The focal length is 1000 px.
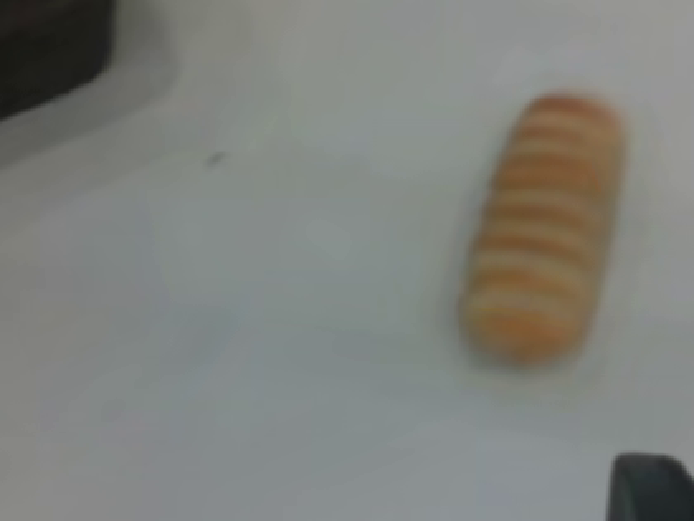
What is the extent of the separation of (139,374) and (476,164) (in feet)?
0.673

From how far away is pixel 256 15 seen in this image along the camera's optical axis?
0.603 meters

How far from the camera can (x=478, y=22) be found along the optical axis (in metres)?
0.584

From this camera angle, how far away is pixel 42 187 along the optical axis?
0.553 m

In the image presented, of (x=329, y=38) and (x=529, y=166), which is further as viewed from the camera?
(x=329, y=38)

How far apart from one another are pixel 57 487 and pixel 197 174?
0.591 ft

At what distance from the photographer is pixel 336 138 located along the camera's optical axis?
0.552m

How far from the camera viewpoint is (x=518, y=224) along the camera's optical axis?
466 millimetres

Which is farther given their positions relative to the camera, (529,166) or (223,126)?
(223,126)

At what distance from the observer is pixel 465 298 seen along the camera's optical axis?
0.462 m

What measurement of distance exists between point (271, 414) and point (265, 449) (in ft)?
0.057

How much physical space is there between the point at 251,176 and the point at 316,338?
0.106m

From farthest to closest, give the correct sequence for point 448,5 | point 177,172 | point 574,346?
1. point 448,5
2. point 177,172
3. point 574,346

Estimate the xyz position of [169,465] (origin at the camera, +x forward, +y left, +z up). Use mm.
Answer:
(465, 82, -95)

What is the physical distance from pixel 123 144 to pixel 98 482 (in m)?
0.194

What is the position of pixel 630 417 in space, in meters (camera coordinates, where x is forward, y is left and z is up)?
(0.456, -0.129, -0.072)

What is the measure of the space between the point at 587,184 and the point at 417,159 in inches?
4.00

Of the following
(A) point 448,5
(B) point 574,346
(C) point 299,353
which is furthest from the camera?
(A) point 448,5

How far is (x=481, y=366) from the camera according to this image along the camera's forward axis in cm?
47.5

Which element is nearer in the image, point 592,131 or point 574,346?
point 574,346

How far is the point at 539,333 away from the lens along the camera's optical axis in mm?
443

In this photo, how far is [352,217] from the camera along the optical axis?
0.525 meters

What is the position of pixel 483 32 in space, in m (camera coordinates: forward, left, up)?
(0.580, -0.078, 0.131)
